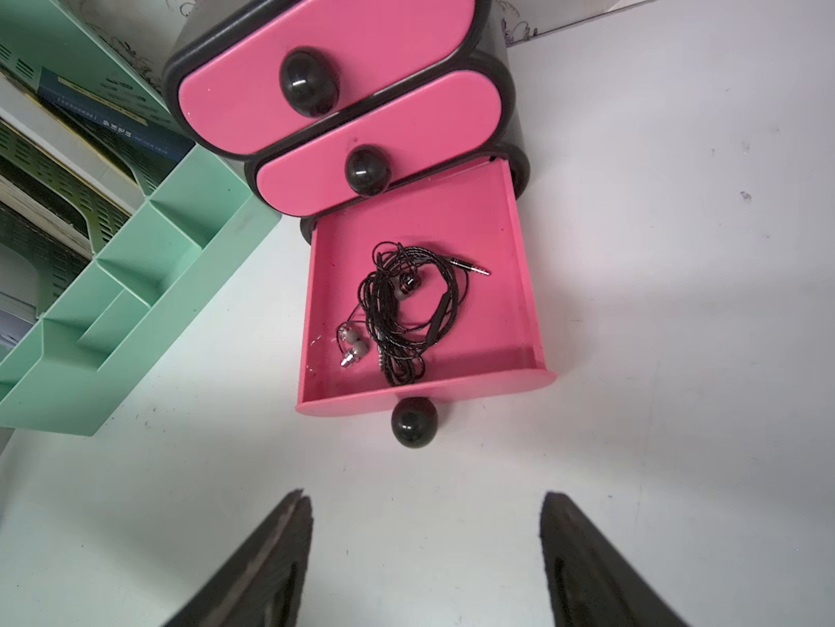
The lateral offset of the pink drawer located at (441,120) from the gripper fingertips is 12 millimeters to the right.
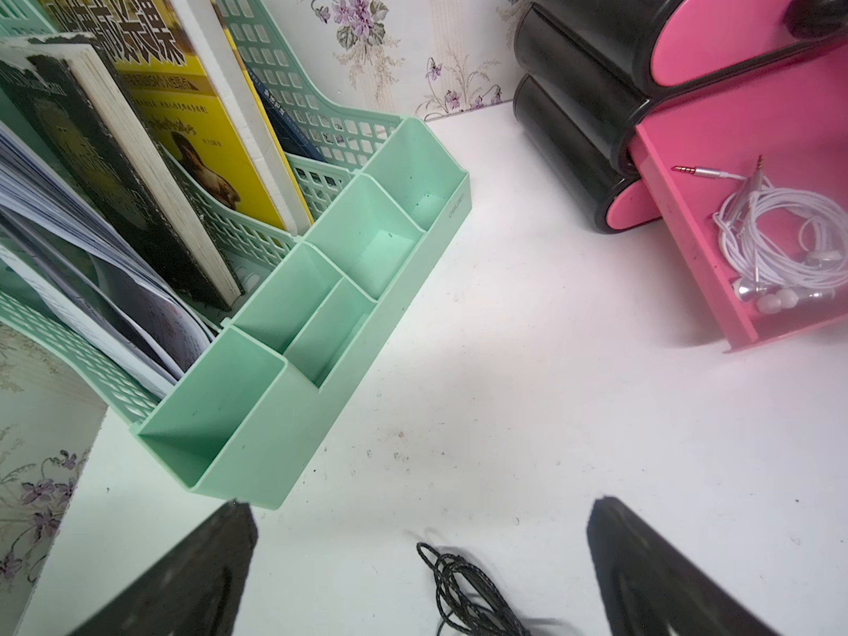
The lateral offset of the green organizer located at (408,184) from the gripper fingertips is 14 millimeters to the left.
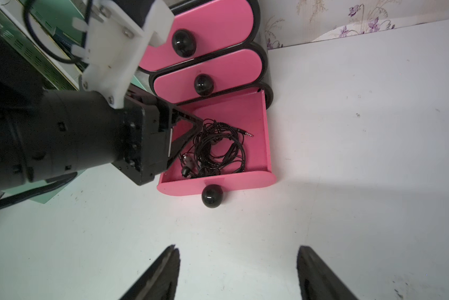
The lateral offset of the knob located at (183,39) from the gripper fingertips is 66 millimeters to the left.
